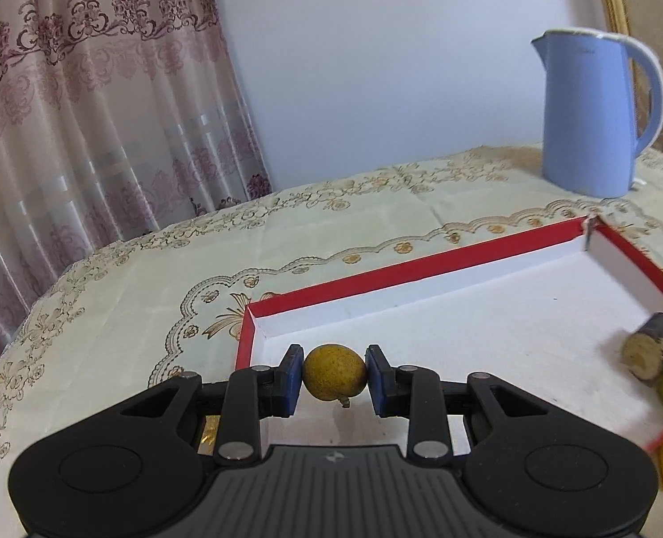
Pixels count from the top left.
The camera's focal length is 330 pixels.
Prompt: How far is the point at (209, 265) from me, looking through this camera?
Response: 393 millimetres

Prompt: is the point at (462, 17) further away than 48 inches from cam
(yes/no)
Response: no

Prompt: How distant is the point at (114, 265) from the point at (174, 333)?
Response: 284 millimetres

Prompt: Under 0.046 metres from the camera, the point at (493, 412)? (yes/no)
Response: no

